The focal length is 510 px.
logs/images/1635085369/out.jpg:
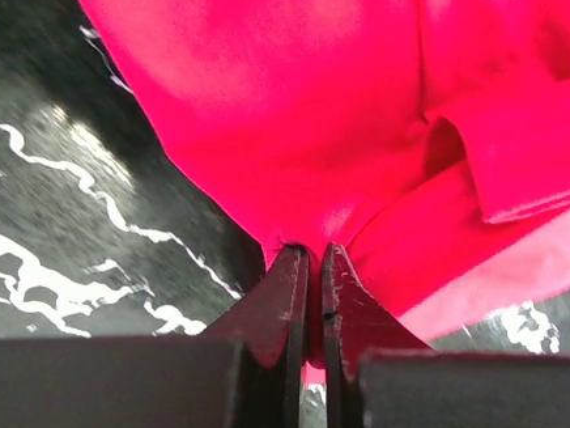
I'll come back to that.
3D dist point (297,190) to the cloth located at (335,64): 4 cm
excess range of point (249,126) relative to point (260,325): 8 cm
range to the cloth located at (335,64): 16 cm
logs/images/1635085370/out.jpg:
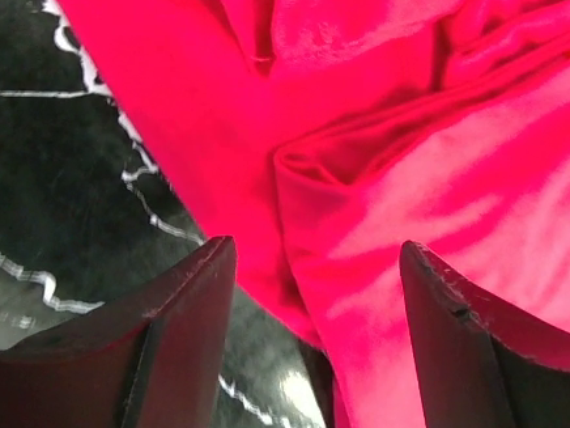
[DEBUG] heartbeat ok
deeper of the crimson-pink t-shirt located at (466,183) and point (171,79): The crimson-pink t-shirt located at (466,183)
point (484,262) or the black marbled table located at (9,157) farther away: Point (484,262)
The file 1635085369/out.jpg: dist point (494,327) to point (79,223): 23 cm
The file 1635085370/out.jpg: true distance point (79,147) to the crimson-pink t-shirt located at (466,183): 13 cm
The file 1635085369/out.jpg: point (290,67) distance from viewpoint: 16 cm
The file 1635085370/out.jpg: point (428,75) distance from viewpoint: 16 cm
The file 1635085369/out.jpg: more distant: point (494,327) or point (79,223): Point (494,327)
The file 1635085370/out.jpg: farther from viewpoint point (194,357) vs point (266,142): Point (266,142)
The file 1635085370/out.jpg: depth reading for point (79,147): 15 cm
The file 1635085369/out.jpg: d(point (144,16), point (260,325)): 10 cm
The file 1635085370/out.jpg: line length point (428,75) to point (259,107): 6 cm
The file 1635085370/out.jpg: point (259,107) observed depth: 15 cm
